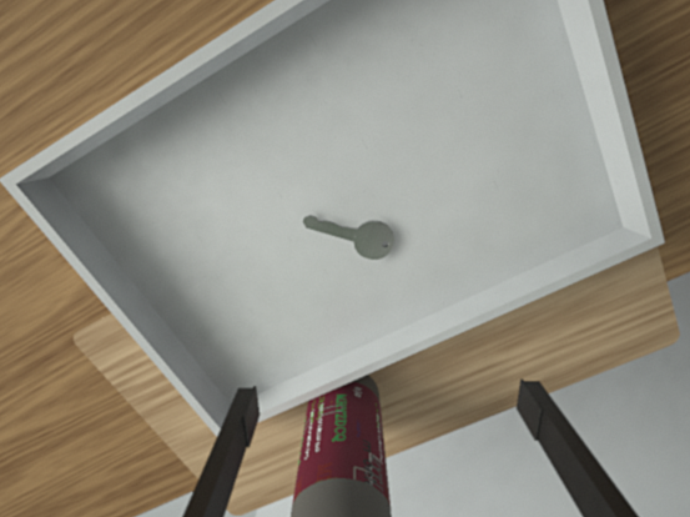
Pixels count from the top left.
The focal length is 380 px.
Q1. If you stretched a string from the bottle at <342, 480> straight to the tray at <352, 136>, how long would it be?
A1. Best guess: 0.179 m.

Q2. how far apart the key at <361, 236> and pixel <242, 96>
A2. Somewhere around 0.101 m.

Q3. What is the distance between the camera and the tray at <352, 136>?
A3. I'd say 0.216 m.

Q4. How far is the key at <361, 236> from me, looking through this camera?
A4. I'd estimate 0.233 m.

